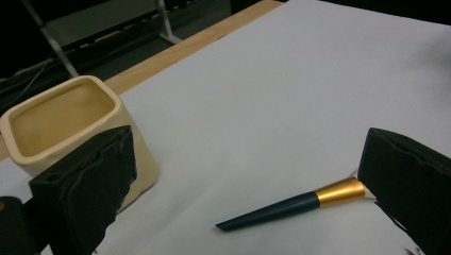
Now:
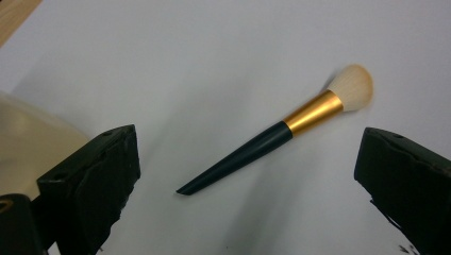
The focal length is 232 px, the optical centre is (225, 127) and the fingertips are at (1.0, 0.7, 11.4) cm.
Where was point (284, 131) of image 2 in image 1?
[313, 199]
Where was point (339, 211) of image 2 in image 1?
out of view
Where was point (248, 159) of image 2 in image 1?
[279, 215]
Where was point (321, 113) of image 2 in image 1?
[346, 192]
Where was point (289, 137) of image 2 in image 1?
[317, 206]
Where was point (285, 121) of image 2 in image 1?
[315, 192]
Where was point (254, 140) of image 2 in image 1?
[288, 200]
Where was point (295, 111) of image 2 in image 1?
[324, 186]
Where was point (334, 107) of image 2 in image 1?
[357, 191]
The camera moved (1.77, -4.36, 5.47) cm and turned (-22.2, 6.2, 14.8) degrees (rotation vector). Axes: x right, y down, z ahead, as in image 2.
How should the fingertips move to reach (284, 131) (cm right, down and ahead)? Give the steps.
In image 1: (313, 199)
Lens distortion: small
Corrected for the turn = (313, 199) rotated by (22.2, -6.2, -14.8) degrees = (287, 87)
Disparity in y = 87 - 131 = -44 px
Pixels from centre = 87 - 127 = -40 px
Depth = (focal length × move down - pixels from centre × move ahead) / disparity = (232 × (-4.36) - (-40) × 5.47) / (-44) = (-1011.52 - (-218.8)) / (-44) = -792.72 / (-44) = 18.0 cm
Right of the camera = (x - centre x) × depth / focal length = (284 - 225) × 18.0 / 232 = 4.6 cm
Down from the camera = (y - centre y) × depth / focal length = (131 - 127) × 18.0 / 232 = 0.3 cm
From the fingertips = (right, down, depth) - fingertips = (4.6, 0.3, 18.0) - (1.0, 0.7, 11.4) = (3.6, -0.4, 6.6) cm
Between the fingers? no
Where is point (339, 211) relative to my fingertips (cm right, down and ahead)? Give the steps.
In image 1: out of view, so can't triangulate
Estimated depth ≈ 16.9 cm
Right of the camera = (x - centre x) × depth / focal length = (339 - 225) × 16.9 / 232 = 8.3 cm
Down from the camera = (y - centre y) × depth / focal length = (211 - 127) × 16.9 / 232 = 6.1 cm
From the fingertips = (right, down, depth) - fingertips = (8.3, 6.1, 16.9) - (1.0, 0.7, 11.4) = (7.3, 5.4, 5.5) cm
Between the fingers? no
